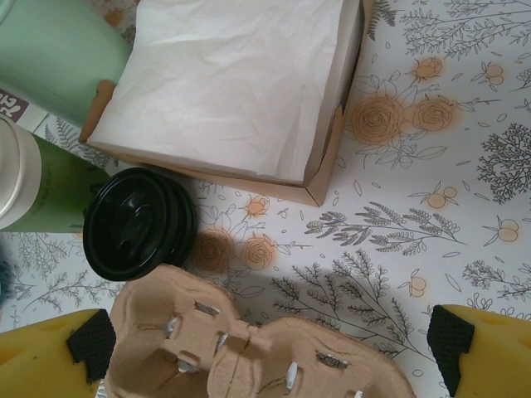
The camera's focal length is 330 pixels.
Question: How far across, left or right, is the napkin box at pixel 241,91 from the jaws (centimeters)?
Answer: Left 2.0 centimeters.

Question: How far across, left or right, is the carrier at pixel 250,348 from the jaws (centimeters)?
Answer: Left 1.2 centimeters.

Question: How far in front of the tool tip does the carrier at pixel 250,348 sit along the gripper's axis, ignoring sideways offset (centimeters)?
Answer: 8.1 centimeters.

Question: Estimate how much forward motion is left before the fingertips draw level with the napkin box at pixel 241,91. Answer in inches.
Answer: 7.5 inches.

